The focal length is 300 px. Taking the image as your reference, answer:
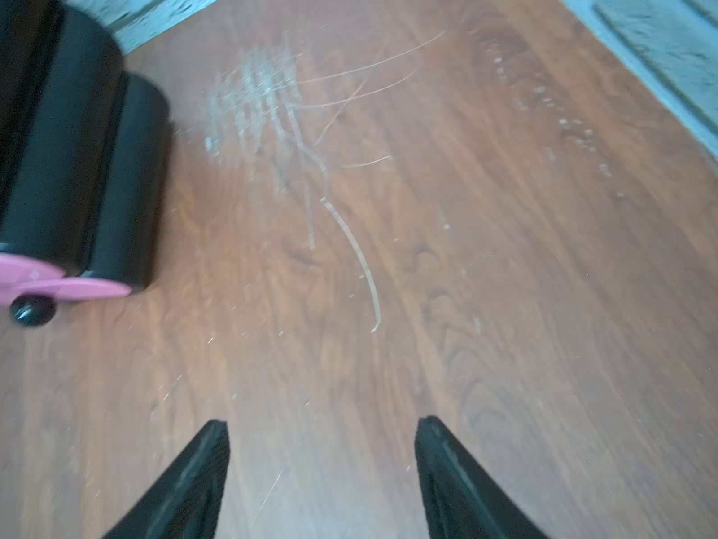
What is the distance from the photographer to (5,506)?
227mm

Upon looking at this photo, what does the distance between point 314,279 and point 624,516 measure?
220 millimetres

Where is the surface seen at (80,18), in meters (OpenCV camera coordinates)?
(-0.226, -0.190, 0.219)

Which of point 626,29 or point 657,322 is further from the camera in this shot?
point 626,29

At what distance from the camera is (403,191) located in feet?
0.81

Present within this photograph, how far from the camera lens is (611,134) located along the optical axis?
23.4cm

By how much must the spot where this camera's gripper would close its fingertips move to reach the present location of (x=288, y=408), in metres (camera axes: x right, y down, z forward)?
(-0.042, 0.045, 0.121)

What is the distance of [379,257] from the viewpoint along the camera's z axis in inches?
9.23

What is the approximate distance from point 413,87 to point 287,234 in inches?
6.43

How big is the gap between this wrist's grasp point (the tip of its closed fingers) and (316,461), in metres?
0.13

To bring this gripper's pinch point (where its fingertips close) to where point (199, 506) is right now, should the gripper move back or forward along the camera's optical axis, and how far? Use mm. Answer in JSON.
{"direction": "back", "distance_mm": 29}

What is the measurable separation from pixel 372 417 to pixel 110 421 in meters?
0.22

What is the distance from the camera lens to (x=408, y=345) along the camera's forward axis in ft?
0.71

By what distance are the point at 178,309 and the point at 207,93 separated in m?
0.22

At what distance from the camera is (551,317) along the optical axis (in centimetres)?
20.9

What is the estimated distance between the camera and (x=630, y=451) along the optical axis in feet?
0.61

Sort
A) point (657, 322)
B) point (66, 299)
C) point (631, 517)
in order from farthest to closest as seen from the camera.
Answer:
1. point (66, 299)
2. point (657, 322)
3. point (631, 517)

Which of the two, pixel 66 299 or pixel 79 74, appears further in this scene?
pixel 66 299

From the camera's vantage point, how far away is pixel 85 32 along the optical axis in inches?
8.60

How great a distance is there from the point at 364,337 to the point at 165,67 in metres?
0.38

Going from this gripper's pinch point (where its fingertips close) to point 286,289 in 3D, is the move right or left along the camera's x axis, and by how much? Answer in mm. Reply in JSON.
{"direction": "left", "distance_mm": 50}

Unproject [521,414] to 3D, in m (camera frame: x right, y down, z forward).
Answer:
(0.097, 0.082, 0.197)

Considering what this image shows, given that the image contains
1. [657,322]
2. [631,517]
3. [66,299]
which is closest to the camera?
[631,517]

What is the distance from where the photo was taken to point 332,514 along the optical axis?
0.644 feet

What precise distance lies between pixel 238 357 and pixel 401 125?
0.22 m

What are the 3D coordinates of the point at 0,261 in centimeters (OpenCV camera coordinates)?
(-23.3, -0.5, 17.1)

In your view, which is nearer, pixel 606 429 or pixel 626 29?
pixel 606 429
